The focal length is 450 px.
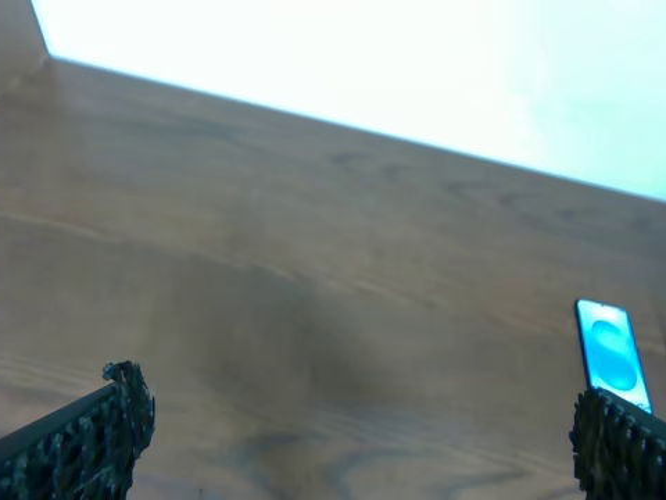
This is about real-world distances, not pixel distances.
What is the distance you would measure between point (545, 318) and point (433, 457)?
0.26 m

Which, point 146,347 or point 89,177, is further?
point 89,177

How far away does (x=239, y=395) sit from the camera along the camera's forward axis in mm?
472

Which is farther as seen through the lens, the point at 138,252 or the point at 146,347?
the point at 138,252

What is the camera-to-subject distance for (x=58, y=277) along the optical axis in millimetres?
530

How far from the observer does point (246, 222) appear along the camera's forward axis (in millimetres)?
622

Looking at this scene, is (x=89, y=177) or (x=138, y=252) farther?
(x=89, y=177)

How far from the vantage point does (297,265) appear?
58.6 centimetres

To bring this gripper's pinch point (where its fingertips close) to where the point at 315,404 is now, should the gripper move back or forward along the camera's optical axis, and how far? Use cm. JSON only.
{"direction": "forward", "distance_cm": 37.9}

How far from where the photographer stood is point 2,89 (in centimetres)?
72.3

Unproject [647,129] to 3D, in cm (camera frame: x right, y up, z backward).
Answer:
(51.6, 19.8, -70.2)

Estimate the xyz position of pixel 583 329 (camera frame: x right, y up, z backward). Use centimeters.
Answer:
(33.1, -10.6, -57.3)

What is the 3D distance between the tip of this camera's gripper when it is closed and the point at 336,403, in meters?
0.40

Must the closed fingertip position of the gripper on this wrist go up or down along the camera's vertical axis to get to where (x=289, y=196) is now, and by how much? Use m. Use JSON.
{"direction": "up", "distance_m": 0.112}

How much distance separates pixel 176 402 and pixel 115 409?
15.88 inches

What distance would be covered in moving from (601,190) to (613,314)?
290 mm

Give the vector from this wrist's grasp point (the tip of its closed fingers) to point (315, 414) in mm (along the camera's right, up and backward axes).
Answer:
(-23, -136, -373)

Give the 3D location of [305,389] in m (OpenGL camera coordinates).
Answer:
(-0.028, -0.149, -0.483)

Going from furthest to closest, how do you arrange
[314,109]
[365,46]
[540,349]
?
1. [314,109]
2. [365,46]
3. [540,349]

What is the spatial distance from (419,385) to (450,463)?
0.09 meters

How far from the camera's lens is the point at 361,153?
75.4 centimetres

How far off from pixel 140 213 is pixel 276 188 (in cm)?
18.6

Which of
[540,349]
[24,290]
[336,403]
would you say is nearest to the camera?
[336,403]

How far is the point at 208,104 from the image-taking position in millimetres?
777

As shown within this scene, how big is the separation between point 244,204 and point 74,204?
0.21 meters

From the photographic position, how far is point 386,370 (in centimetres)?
50.9

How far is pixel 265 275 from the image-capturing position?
570 millimetres
